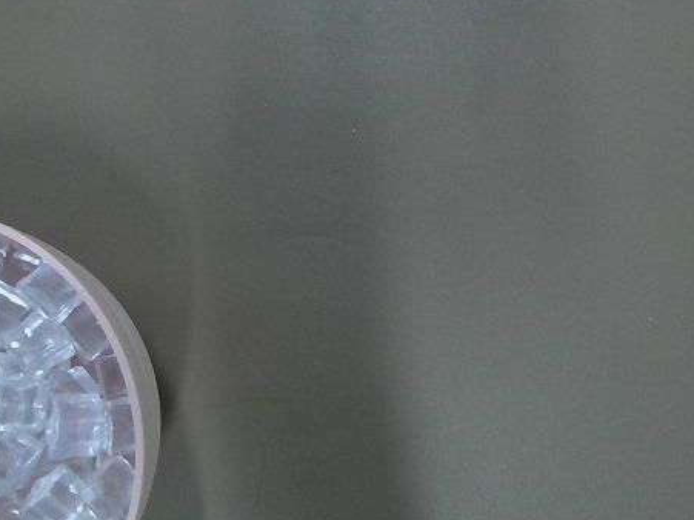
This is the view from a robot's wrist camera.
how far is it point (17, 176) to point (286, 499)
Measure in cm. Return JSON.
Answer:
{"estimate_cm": 23.1}
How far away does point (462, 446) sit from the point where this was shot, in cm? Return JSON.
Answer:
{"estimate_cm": 36.9}
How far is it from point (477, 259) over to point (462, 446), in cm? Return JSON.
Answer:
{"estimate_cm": 9.7}
